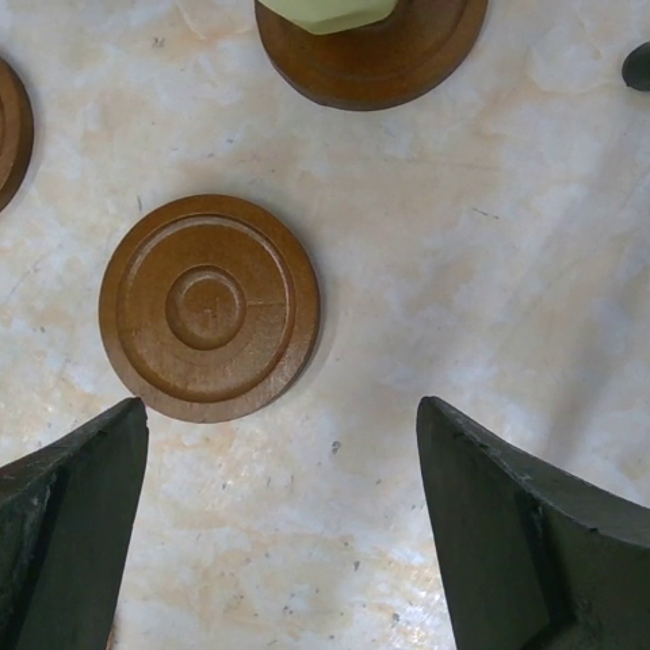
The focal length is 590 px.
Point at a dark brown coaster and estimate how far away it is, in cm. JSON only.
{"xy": [210, 294], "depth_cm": 28.5}
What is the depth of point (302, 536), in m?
0.28
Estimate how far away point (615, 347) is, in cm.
25.6
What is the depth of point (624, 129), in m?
0.26
